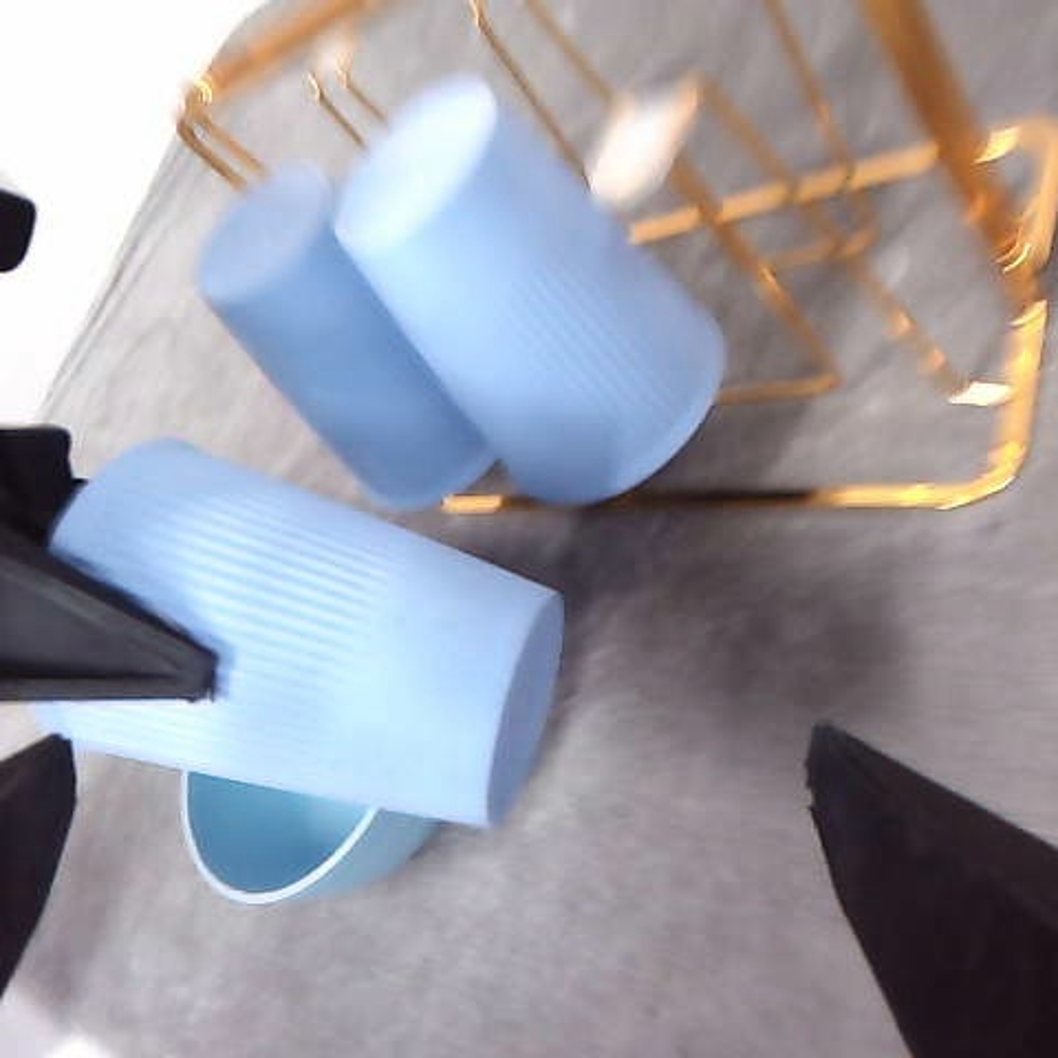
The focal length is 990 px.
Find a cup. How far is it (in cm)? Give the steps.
Location: (316, 638)
Edge pixels: (129, 595), (551, 696)
Size in the image = √((551 − 129)² + (696 − 595)²) = 434 px
Real size ≈ 9.3 cm
Distance from the camera = focal length × real size ÷ size in the image = 990 × 9.3 ÷ 434 = 21.2 cm
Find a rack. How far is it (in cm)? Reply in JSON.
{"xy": [1021, 287], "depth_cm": 28.1}
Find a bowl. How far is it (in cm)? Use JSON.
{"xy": [270, 849], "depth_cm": 36.6}
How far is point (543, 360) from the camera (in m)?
0.28
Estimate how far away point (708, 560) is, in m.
0.33
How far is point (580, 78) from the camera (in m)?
0.51
